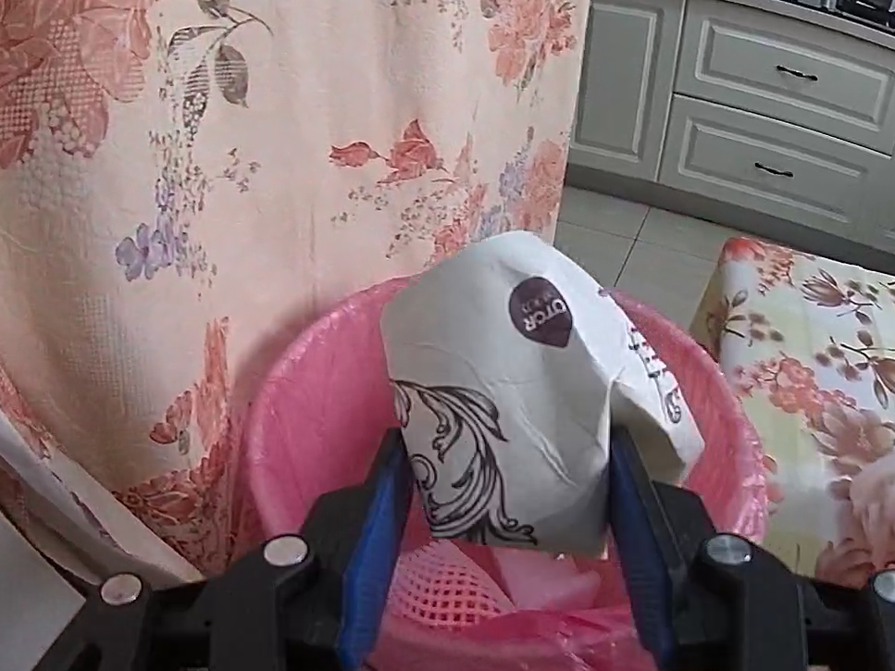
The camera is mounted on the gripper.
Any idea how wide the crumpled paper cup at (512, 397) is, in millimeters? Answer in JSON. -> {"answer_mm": 54}
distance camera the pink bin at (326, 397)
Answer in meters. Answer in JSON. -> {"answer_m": 0.312}
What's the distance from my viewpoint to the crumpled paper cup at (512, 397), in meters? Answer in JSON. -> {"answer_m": 0.106}
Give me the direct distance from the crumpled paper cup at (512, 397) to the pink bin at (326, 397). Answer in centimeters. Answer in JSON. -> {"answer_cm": 23.4}
